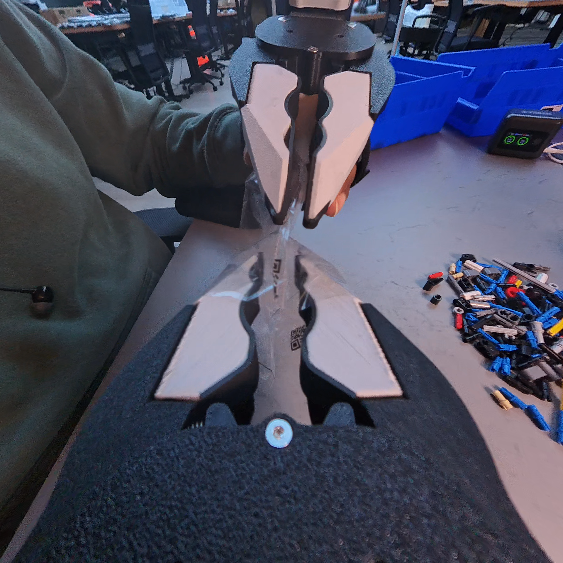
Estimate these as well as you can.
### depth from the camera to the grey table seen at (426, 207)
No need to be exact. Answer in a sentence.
The grey table seen at (426, 207) has a depth from the camera of 13 inches.

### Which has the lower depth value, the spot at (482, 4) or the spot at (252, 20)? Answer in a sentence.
In this photo, of the spot at (482, 4) and the spot at (252, 20), the one closer to the camera is the spot at (482, 4).

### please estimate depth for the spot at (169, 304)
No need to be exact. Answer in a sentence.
The spot at (169, 304) has a depth from the camera of 10 inches.

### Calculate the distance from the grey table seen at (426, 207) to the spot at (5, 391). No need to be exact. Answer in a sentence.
The direct distance between the grey table seen at (426, 207) and the spot at (5, 391) works out to 18 inches.

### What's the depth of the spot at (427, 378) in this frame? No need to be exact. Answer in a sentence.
From the viewpoint of this photo, the spot at (427, 378) is 3 inches away.

